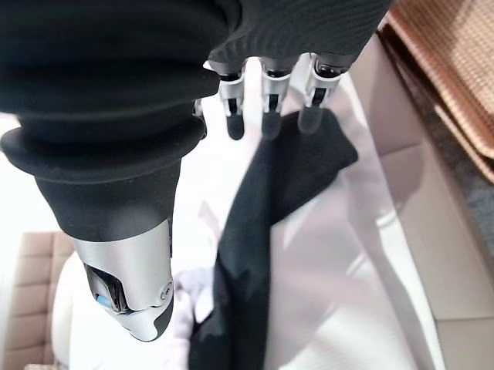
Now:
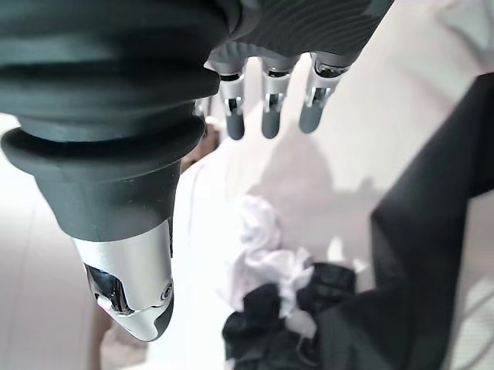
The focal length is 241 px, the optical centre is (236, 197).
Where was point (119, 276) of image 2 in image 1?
on the gripper
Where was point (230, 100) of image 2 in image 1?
on the gripper
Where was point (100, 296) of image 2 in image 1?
on the gripper
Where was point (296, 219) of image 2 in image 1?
hidden
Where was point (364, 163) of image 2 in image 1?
[218, 191]
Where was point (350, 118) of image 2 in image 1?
[208, 150]
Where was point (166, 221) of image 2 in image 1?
on the gripper
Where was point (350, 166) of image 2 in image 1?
[208, 195]
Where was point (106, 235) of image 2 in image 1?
on the gripper
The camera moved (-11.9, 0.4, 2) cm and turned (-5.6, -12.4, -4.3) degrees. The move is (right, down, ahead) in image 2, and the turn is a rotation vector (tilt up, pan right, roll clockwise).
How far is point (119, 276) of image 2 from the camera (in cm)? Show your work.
Same point in image 1: it moves with the camera, so can't triangulate
Estimated depth ≈ 7.7 cm
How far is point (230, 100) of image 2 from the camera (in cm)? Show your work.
Same point in image 1: it moves with the camera, so can't triangulate
Estimated depth ≈ 14.5 cm
